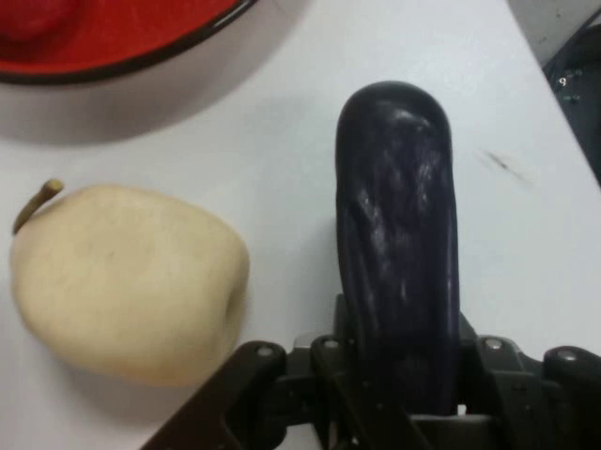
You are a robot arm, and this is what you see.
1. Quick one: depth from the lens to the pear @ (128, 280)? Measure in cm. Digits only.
18.3
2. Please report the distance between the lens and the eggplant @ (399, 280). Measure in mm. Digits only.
145
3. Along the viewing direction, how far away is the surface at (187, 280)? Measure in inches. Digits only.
7.4
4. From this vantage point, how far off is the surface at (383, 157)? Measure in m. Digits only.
0.149
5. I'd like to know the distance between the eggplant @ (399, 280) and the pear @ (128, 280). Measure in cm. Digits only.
8.9
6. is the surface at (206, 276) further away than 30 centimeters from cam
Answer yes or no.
no
